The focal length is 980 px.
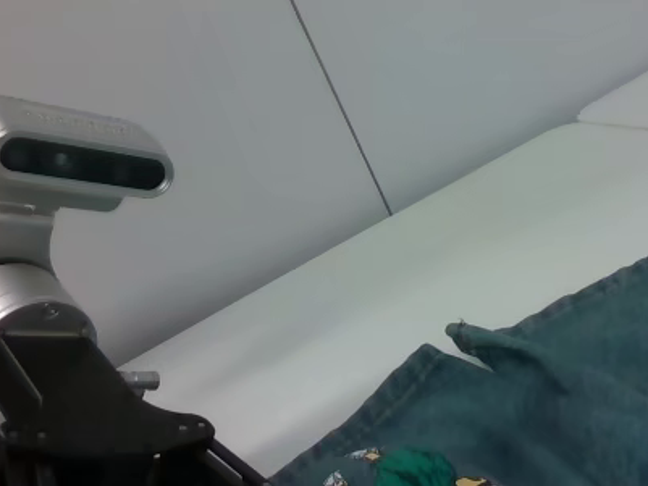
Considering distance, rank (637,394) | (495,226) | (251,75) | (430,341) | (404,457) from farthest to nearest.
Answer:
(251,75), (495,226), (430,341), (404,457), (637,394)

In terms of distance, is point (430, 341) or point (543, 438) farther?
point (430, 341)

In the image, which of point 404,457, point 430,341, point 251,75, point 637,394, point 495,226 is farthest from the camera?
point 251,75

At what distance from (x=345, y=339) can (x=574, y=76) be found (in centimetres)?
40.3

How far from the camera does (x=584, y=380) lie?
1.553 ft

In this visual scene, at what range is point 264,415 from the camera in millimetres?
652

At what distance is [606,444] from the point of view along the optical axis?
1.399ft

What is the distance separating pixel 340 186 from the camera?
0.907 meters

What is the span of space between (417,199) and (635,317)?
408mm

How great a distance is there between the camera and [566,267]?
64.4 cm

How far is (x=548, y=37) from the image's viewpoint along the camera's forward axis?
0.923m

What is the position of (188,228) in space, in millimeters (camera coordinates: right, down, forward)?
(-120, -13, 880)

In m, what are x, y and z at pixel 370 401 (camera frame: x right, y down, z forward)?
(0.028, 0.094, 0.584)

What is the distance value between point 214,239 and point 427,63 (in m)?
0.254

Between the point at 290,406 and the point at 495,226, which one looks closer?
the point at 290,406

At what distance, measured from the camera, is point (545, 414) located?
0.484m

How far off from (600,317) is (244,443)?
0.236 m

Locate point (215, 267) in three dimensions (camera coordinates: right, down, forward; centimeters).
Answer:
(-9.8, 2.2, 89.6)

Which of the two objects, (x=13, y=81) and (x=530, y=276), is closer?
(x=530, y=276)

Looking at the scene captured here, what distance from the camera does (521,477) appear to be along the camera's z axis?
45.3 centimetres

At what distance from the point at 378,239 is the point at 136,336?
23.3cm

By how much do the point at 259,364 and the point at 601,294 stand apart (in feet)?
0.889

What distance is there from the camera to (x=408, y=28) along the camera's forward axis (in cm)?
88.5
